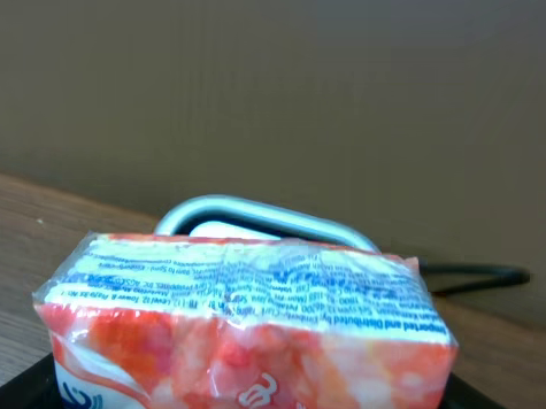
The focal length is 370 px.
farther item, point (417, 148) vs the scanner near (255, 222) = point (417, 148)
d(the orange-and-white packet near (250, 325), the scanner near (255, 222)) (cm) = 9.0
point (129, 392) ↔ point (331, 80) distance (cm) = 16.9
